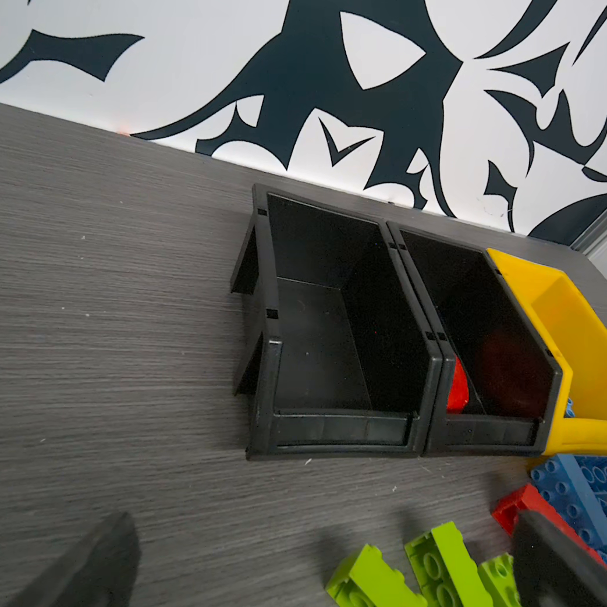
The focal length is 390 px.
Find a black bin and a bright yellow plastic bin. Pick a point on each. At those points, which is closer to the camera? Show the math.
Black bin: pixel (339, 371), depth ≈ 32.6 cm
Bright yellow plastic bin: pixel (606, 385), depth ≈ 38.0 cm
Comparison: 32.6 < 38.0
Closer: black bin
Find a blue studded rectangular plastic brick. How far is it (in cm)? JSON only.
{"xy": [603, 475], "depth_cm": 33.7}
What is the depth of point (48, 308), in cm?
26.3
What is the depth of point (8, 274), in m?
0.27
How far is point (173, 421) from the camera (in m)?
0.25
